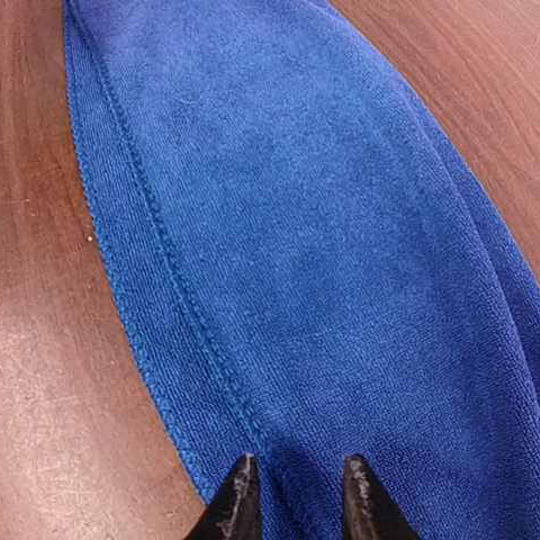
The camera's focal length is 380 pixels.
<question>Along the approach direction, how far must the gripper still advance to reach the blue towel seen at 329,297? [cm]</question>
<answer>4.7cm from the fingertips.</answer>
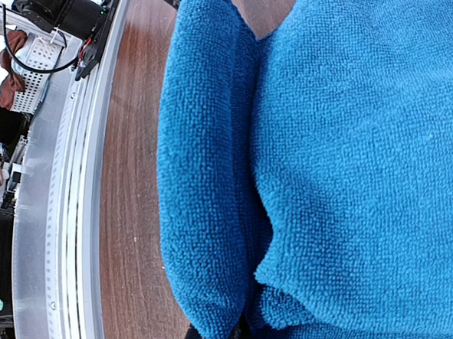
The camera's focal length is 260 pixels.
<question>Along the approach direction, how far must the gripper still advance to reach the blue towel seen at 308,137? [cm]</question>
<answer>1.4cm from the fingertips.</answer>
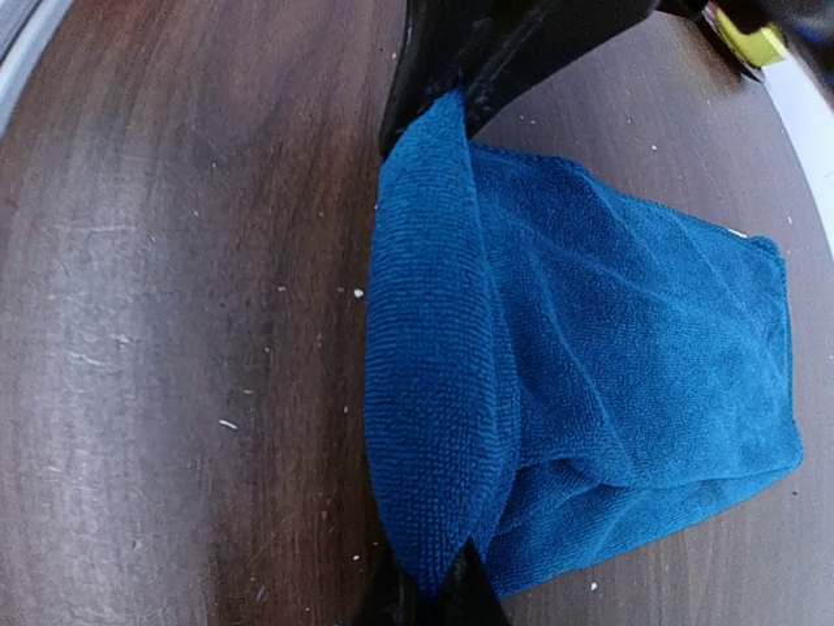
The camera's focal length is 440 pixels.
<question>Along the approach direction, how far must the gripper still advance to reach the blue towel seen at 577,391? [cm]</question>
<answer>4.4cm from the fingertips.</answer>
